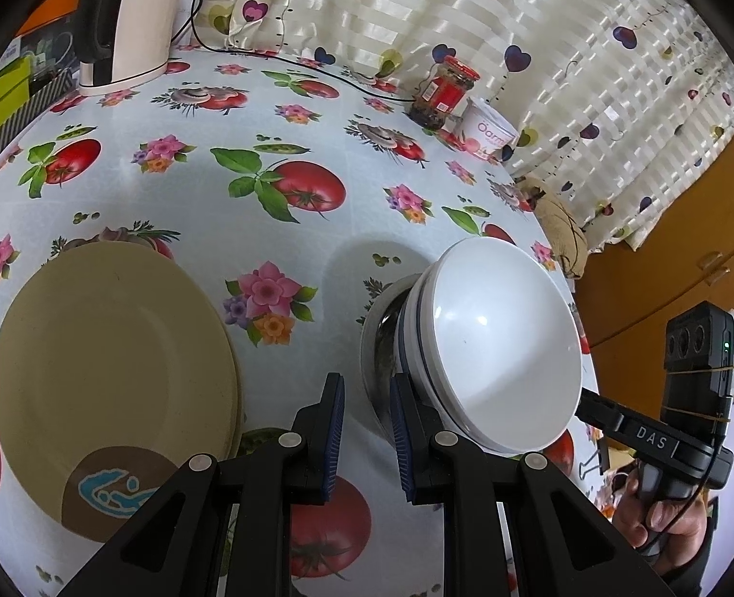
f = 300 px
[request] From the camera, how far is the point at 563,203?
Options: 0.702 metres | 1.517 metres
[reply] 0.702 metres
[request] For this image, determine the depth of the point at 428,322.
Options: 0.058 metres | 0.404 metres | 0.211 metres | 0.110 metres
[reply] 0.110 metres
[request] Give the depth of the point at 353,193 relative to the camera.
Options: 0.510 metres | 0.258 metres | 1.010 metres | 0.130 metres
[reply] 0.258 metres
[request] For this image, determine the depth of the point at 362,247.
Options: 0.229 metres | 0.114 metres | 0.080 metres | 0.162 metres
[reply] 0.229 metres
[request] How far back from the lens is the point at 122,211?
Options: 0.331 metres | 0.153 metres | 0.487 metres | 0.225 metres
[reply] 0.153 metres
